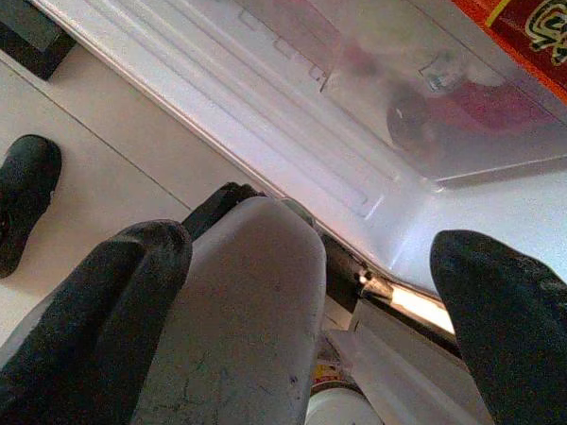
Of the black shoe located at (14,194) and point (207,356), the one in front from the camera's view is point (207,356).
